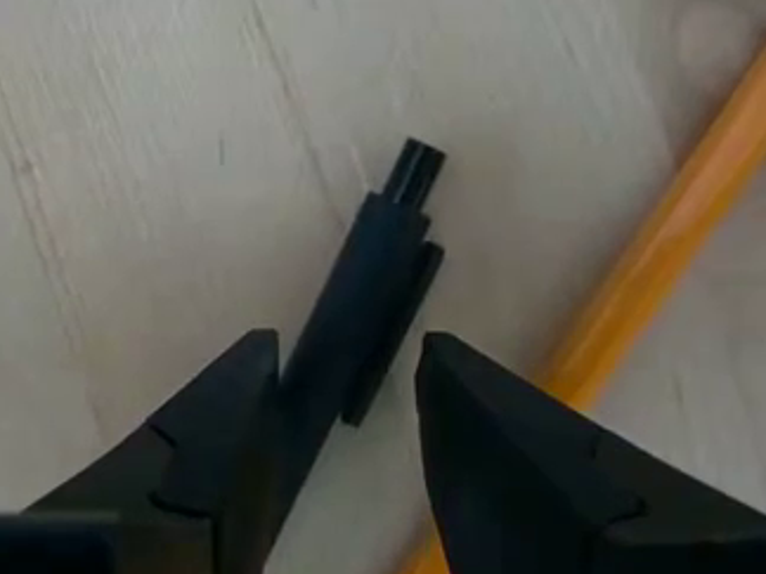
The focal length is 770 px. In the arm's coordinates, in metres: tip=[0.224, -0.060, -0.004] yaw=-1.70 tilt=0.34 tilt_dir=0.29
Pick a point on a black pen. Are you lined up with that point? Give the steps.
Black pen: at (374, 289)
Spot straight below the gripper: (352, 371)
Gap right in the image: about 0.003 m
Gap up in the image: about 0.013 m
Image right, in the arm's axes = (cos(yaw), sin(yaw)) = (cos(-1.70), sin(-1.70)) = (-0.129, -0.992)
Image up, in the arm's axes = (-sin(yaw), cos(yaw)) = (0.992, -0.129)
Move = gap right * image right + gap up * image up = 0.003 * (-0.129, -0.992) + 0.013 * (0.992, -0.129) = (0.013, -0.005) m
Goal = tip + move = (0.224, -0.060) + (0.013, -0.005) = (0.237, -0.065) m
Distance to move = sqrt(0.013^2 + (-0.005)^2) = 0.014 m
Lined up (within 0.02 m)? 0.014 < 0.02, so yes
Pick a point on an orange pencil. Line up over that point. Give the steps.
Orange pencil: at (653, 256)
Spot straight below the gripper: (352, 371)
Gap right in the image: about 0.041 m
Gap up in the image: about 0.017 m
Image right, in the arm's axes = (cos(yaw), sin(yaw)) = (cos(-1.70), sin(-1.70)) = (-0.129, -0.992)
Image up, in the arm's axes = (-sin(yaw), cos(yaw)) = (0.992, -0.129)
Move = gap right * image right + gap up * image up = 0.041 * (-0.129, -0.992) + 0.017 * (0.992, -0.129) = (0.012, -0.043) m
Goal = tip + move = (0.224, -0.060) + (0.012, -0.043) = (0.236, -0.103) m
Distance to move = sqrt(0.012^2 + (-0.043)^2) = 0.045 m
Lined up before the move (within 0.02 m)? 0.045 >= 0.02, so no
